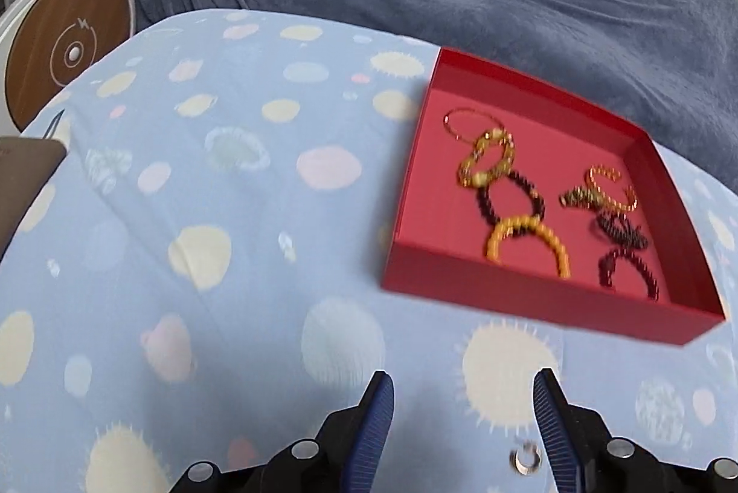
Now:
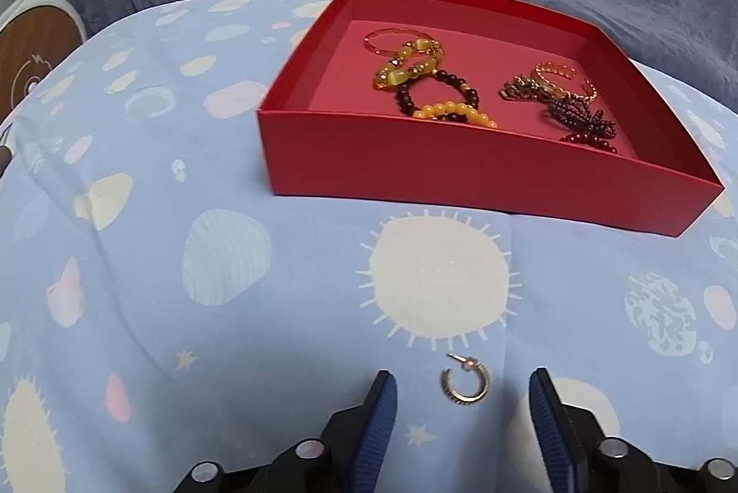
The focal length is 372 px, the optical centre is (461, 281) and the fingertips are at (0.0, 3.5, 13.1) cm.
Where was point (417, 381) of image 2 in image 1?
[493, 457]
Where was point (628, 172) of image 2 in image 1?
[653, 310]
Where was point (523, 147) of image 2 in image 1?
[580, 293]
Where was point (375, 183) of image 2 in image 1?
[467, 295]
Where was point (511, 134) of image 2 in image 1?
[572, 285]
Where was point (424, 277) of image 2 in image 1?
[501, 379]
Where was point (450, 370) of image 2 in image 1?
[516, 451]
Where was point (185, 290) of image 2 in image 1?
[307, 371]
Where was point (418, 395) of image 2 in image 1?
[494, 467]
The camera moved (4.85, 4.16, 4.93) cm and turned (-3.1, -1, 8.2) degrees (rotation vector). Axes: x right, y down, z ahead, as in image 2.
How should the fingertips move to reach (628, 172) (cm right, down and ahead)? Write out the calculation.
In image 1: (653, 310)
Lens distortion: too large to triangulate
Depth by eye ≈ 16.2 cm
Right of the camera ≈ 8.1 cm
Down from the camera ≈ -5.2 cm
From the fingertips = (right, down, depth) - fingertips = (8.1, -5.2, 16.2) - (0.0, 3.5, 13.1) = (8.1, -8.7, 3.1) cm
Would the fingertips close on that exact spot? no
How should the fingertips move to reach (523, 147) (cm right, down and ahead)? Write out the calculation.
In image 1: (580, 293)
Lens distortion: small
Without the rotation = (580, 293) rotated by (3.1, 1, -8.2) degrees = (586, 255)
Shift in y = 255 - 147 = 108 px
Pixels from centre = 255 - 281 = -26 px
Depth = (focal length × move down - pixels from centre × move ahead) / shift = (372 × 4.16 - (-26) × 4.93) / 108 = (1547.52 - (-128.18)) / 108 = 1675.7 / 108 = 15.5 cm
Right of the camera ≈ 2.8 cm
Down from the camera ≈ -5.9 cm
From the fingertips = (right, down, depth) - fingertips = (2.8, -5.9, 15.5) - (0.0, 3.5, 13.1) = (2.8, -9.4, 2.4) cm
Would the fingertips close on that exact spot? no
